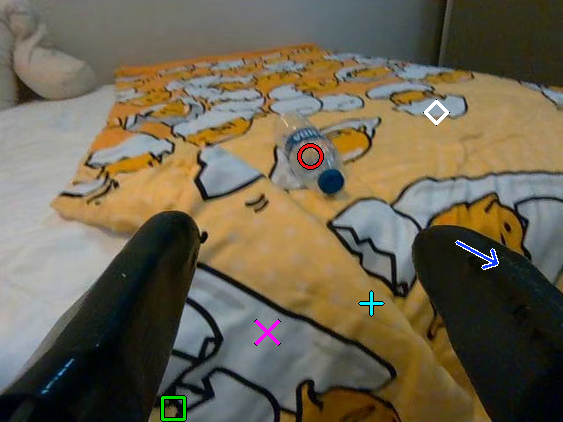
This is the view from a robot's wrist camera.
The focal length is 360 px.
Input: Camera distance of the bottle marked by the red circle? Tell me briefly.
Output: Roughly 43.8 cm.
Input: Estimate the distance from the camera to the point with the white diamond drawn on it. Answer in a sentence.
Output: I'd estimate 62.4 cm.
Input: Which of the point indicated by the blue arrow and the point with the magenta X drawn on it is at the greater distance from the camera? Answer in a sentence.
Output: It would be the point with the magenta X drawn on it.
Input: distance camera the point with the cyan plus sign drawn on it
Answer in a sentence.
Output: It's roughly 31.4 cm from the lens.
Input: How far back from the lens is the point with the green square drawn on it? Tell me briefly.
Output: 29.6 cm or so.
